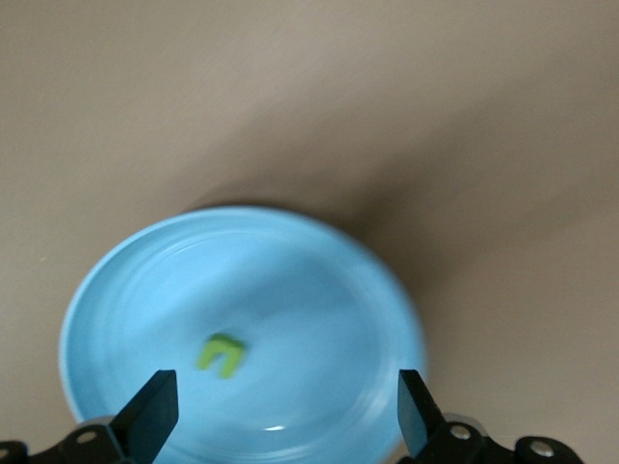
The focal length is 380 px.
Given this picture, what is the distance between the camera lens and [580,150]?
19.8 cm

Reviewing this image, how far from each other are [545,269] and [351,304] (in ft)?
0.38

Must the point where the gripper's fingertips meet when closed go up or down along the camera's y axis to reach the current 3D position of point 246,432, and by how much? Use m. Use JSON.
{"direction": "down", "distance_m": 0.061}

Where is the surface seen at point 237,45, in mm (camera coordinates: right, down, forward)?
(-36, -91, 179)

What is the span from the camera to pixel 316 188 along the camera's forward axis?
0.653 feet

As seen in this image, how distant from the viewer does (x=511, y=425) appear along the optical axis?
0.25 meters

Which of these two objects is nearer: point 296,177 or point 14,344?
point 296,177

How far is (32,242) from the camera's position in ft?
0.67

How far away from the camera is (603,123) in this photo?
19.5cm

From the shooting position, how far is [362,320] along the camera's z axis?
0.21 m

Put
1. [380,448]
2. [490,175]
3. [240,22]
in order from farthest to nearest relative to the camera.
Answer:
[380,448] > [490,175] > [240,22]

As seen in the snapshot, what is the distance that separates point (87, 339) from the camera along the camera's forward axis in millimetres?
202

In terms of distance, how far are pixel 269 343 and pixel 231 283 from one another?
0.04 meters

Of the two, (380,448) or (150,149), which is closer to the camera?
(150,149)

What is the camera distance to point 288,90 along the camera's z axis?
0.18 meters

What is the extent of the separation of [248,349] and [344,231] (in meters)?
0.09

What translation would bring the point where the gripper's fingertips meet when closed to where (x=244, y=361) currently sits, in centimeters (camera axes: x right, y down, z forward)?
(-3.0, 1.1, 5.7)

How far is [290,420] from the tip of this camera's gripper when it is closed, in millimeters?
86

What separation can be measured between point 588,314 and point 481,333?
0.07 m

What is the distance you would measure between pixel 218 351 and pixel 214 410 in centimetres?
4.3

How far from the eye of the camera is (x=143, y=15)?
17.4 centimetres

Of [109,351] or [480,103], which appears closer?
[480,103]

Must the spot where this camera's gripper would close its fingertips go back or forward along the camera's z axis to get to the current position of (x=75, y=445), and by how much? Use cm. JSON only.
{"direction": "back", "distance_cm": 6.4}

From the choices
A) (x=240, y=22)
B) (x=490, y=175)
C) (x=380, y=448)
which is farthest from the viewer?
(x=380, y=448)

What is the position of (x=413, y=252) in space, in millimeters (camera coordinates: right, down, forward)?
(57, 9, 211)

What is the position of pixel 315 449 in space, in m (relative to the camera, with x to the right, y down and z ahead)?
(0.002, 0.135, 0.235)

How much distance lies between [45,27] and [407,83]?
0.17m
